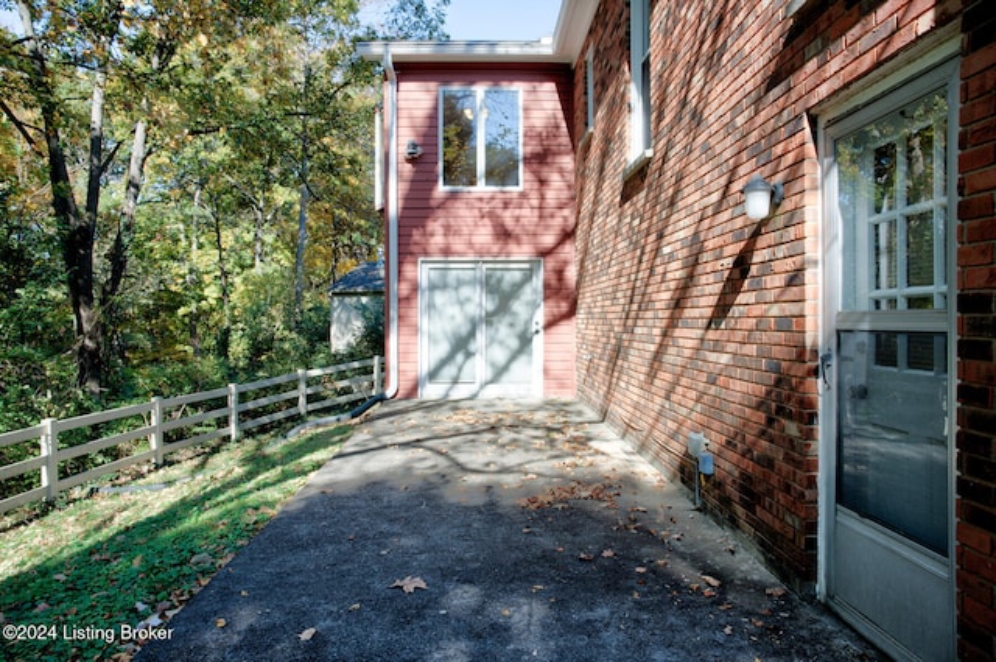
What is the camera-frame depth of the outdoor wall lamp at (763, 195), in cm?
283.8
